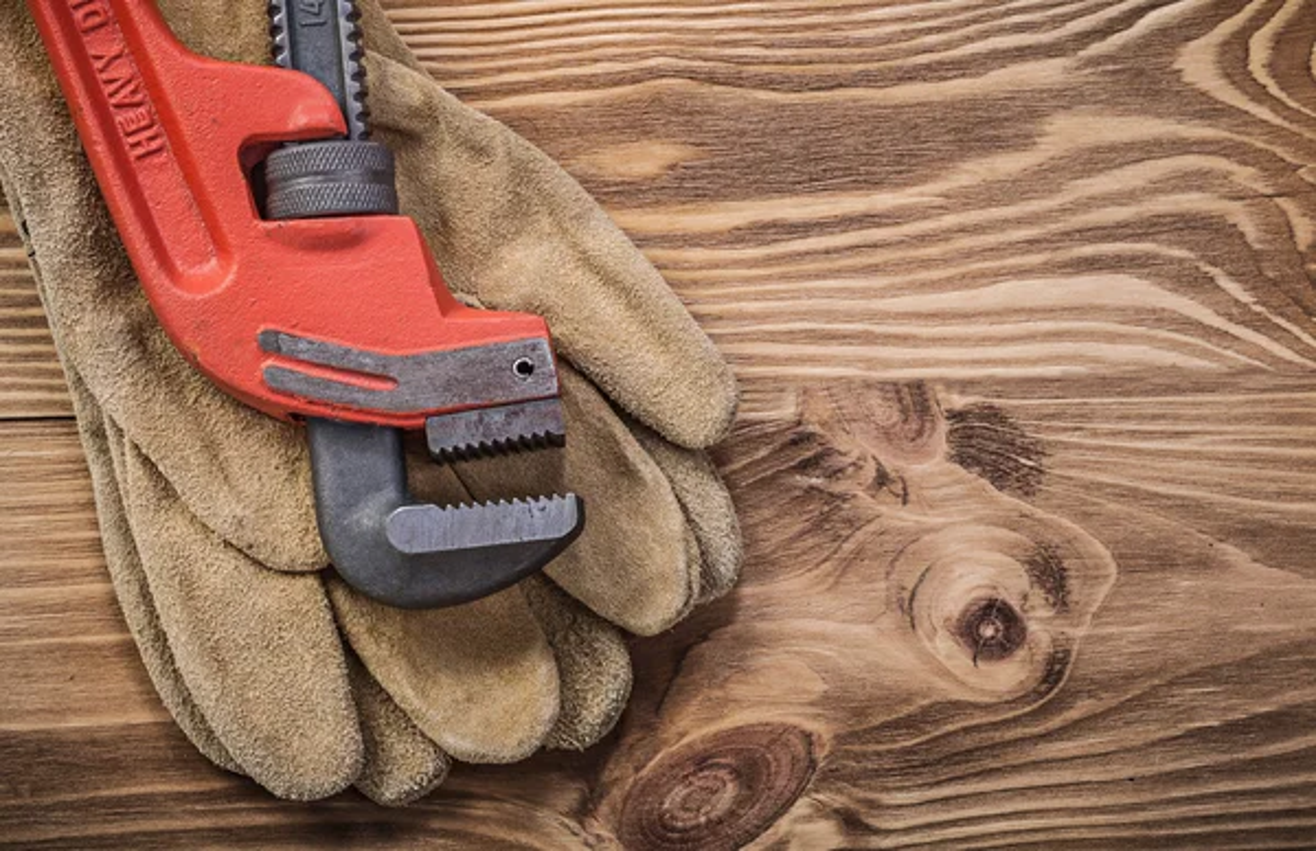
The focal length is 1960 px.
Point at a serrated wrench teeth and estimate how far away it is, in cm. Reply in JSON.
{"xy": [483, 525], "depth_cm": 50.6}
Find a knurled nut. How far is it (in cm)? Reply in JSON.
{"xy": [330, 180], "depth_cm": 49.9}
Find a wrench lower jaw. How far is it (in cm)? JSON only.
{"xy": [422, 531], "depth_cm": 50.4}
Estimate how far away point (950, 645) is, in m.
0.593
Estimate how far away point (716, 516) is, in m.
0.555
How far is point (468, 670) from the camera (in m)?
0.545
